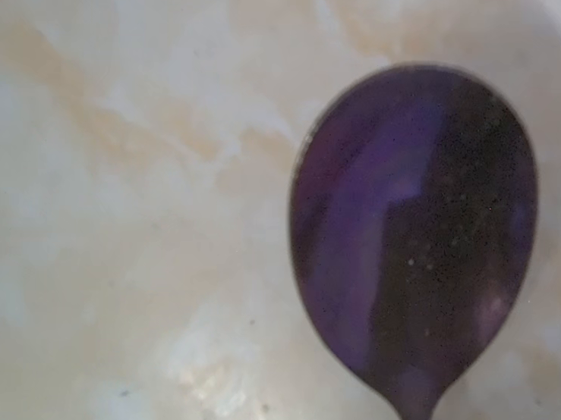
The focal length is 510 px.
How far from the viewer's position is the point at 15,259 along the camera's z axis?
4.89 inches

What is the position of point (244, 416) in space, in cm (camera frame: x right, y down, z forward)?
(-0.5, 3.8, 11.1)

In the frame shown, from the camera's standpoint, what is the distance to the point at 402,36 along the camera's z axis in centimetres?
8.9

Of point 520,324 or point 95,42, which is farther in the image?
point 95,42

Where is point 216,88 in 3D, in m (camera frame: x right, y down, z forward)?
(-0.011, -0.022, 0.104)

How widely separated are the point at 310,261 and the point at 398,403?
2.8 centimetres

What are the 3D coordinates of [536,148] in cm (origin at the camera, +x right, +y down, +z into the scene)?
(4.6, -1.0, 8.3)

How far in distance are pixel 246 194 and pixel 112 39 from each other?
38 millimetres

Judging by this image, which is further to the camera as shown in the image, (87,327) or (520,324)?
(87,327)

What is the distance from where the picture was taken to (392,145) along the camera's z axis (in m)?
0.084

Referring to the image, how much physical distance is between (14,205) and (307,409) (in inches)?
2.77

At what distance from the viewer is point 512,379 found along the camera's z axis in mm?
90

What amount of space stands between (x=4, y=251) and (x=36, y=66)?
1.41 inches

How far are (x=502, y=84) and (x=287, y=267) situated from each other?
0.171ft

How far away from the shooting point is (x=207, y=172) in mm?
107

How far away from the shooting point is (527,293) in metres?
0.087

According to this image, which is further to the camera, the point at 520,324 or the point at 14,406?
the point at 14,406

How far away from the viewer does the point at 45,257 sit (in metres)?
0.122

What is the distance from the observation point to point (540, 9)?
8.0cm

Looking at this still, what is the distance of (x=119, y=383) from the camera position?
12.0cm

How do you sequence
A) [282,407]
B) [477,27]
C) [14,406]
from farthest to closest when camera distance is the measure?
[14,406], [282,407], [477,27]

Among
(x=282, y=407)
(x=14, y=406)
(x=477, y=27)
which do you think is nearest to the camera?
(x=477, y=27)

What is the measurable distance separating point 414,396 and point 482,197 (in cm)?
3.5
